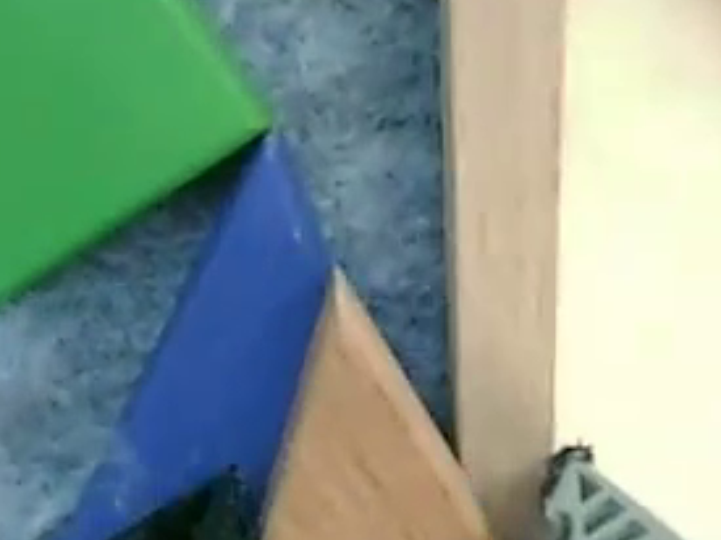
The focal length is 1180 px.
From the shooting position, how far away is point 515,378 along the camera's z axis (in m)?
0.115

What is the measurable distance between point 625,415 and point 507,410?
14mm

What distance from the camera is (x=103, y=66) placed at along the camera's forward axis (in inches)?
3.94

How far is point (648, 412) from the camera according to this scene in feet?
0.400

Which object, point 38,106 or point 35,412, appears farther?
point 35,412

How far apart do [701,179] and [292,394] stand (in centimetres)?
4.3

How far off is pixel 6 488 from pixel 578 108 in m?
0.071

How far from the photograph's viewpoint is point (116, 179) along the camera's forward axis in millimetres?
104

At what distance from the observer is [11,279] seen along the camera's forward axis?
0.107 meters

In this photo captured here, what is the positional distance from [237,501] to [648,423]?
0.141 feet

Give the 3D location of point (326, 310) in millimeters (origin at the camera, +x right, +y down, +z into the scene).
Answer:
(-3, 4, 107)

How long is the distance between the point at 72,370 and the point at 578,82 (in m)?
0.058

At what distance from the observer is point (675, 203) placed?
0.114m

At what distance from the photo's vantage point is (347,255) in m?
0.117

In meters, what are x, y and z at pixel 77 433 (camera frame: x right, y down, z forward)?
(-0.030, 0.017, 0.123)

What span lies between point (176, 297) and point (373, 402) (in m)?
0.024

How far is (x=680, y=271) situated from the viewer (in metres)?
0.116

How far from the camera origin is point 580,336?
118mm

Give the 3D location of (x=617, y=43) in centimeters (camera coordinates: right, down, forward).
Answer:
(2.3, -2.0, 10.8)
